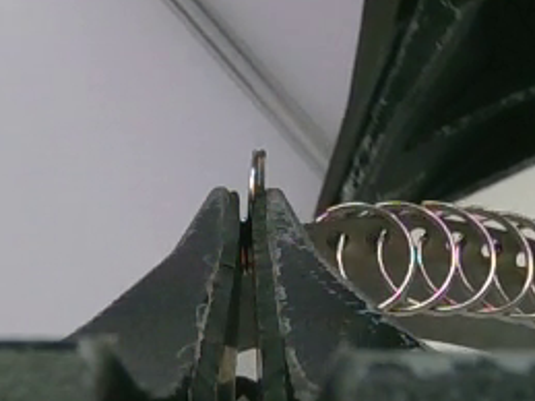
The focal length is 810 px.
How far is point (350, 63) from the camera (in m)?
0.938
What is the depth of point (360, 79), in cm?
22.6
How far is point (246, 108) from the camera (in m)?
1.010
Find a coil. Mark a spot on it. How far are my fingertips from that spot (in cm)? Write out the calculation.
Where the fingertips would meet: at (253, 207), depth: about 14.9 cm
Coil: at (432, 257), depth: about 15.6 cm
Ahead = object depth - fingertip depth = 15.6 - 14.9 = 0.7 cm
Right of the fingertips: about 3.4 cm
Down from the fingertips: about 1.0 cm
Straight-line distance = sqrt(ahead^2 + right^2 + down^2) = sqrt(0.7^2 + 3.4^2 + 1.0^2) = 3.6 cm
